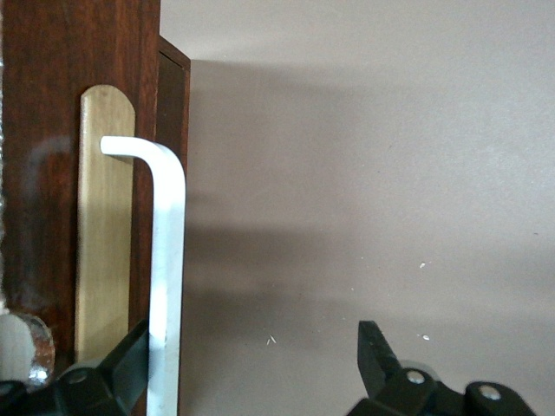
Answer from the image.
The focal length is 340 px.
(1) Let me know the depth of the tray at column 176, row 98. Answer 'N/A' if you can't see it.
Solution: N/A
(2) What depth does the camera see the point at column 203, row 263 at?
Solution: 297 millimeters
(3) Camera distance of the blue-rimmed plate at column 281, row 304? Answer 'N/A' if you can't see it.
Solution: N/A
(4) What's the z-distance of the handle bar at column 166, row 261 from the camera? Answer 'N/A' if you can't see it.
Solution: 121 millimeters
